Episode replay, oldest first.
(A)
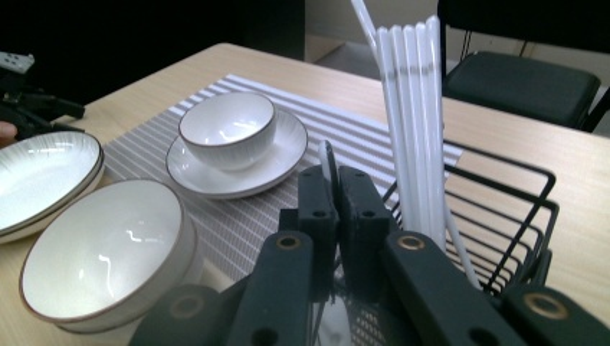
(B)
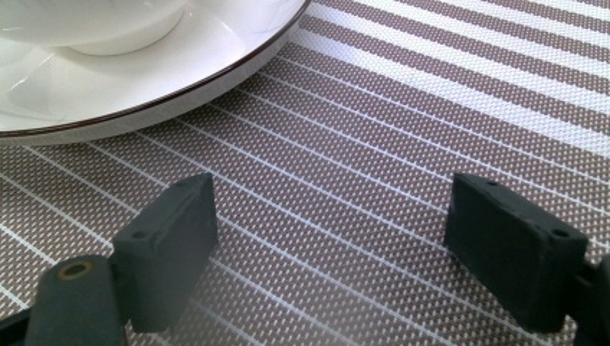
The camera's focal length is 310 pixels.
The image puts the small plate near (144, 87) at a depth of 12.7 cm.
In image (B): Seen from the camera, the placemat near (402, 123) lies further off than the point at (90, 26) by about 2.7 cm.
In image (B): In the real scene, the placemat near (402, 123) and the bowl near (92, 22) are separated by 11.3 cm, point to point.
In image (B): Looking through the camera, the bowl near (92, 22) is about 9.7 cm away.
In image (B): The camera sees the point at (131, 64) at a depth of 13.5 cm.
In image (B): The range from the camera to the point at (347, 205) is 10.9 cm.
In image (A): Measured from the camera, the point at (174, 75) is 65.0 cm away.
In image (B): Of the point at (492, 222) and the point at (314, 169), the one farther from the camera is the point at (314, 169).
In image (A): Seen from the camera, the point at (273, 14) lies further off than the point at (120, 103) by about 97.6 cm.
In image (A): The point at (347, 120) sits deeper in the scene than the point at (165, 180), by 6.6 cm.
